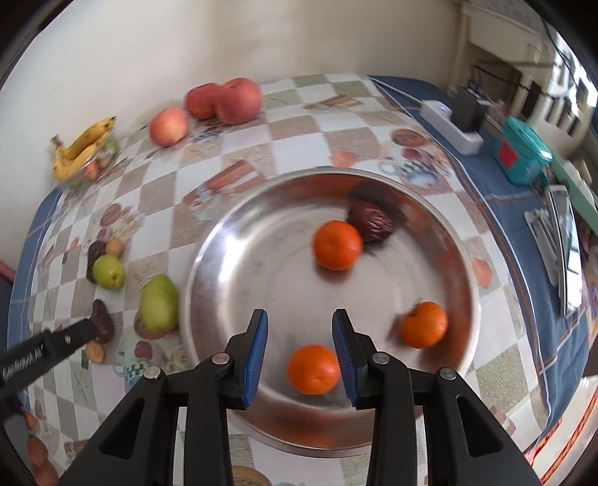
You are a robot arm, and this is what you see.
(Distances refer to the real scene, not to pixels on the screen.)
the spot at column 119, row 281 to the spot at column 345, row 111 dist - 387 mm
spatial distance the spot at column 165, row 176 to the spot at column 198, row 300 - 211 mm
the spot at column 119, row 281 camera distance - 197 mm
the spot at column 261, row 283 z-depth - 196 mm
